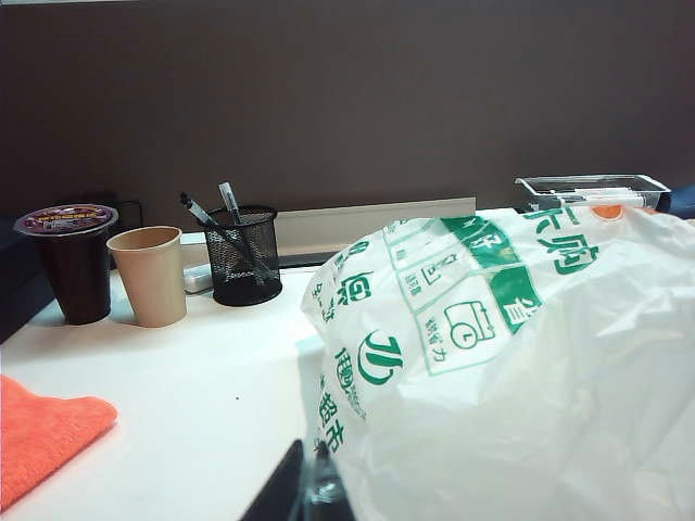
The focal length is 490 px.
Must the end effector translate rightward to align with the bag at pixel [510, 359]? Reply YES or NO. YES
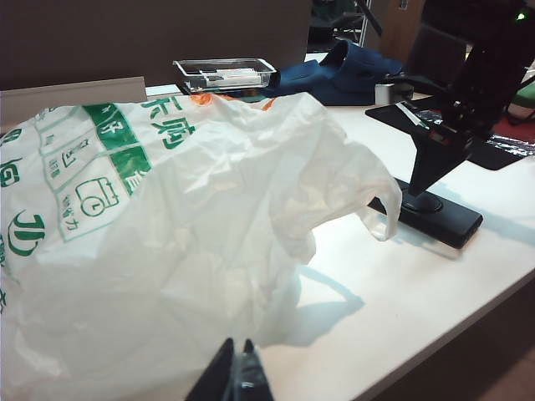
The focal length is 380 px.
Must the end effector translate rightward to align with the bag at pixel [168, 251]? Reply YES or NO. NO
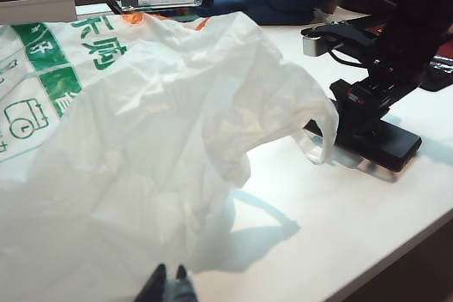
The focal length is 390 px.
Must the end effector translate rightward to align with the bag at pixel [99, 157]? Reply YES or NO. NO
